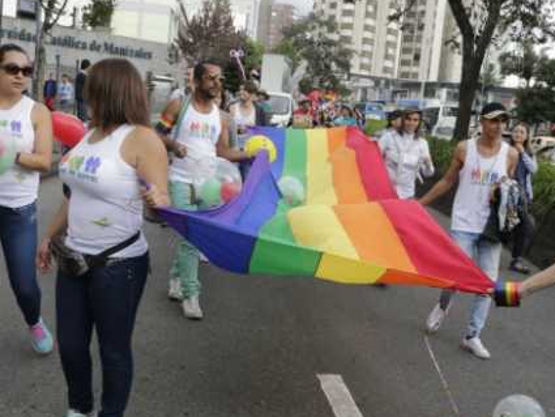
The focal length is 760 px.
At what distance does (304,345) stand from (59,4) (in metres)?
19.5

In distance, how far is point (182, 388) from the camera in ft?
14.5

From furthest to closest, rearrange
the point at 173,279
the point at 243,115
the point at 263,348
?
the point at 243,115 → the point at 173,279 → the point at 263,348

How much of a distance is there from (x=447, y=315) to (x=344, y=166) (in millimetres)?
1619

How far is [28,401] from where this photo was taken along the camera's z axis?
13.2 feet

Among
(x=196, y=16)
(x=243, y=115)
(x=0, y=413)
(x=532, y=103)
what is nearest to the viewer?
(x=0, y=413)

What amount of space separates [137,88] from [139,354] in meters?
2.22

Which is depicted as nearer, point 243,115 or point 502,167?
point 502,167

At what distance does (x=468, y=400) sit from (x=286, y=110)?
66.7ft

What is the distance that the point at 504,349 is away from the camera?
5.94m

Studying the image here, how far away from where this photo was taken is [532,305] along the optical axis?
25.2 ft

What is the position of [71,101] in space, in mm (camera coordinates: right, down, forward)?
(-6891, -3573, 25547)

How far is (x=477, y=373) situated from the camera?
17.2ft

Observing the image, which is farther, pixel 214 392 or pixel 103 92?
pixel 214 392

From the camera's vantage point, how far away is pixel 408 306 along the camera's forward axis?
702 cm

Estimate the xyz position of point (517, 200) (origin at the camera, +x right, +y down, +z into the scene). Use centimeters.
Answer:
(178, -6, 565)

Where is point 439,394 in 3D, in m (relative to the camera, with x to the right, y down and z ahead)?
(1.01, 1.15, 4.71)

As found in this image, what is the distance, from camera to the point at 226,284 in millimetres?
7164

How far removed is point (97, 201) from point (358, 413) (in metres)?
1.99

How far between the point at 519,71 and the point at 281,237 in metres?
53.8

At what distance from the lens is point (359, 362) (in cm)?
522

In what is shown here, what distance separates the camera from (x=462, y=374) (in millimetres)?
5167

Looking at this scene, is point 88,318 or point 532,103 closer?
point 88,318
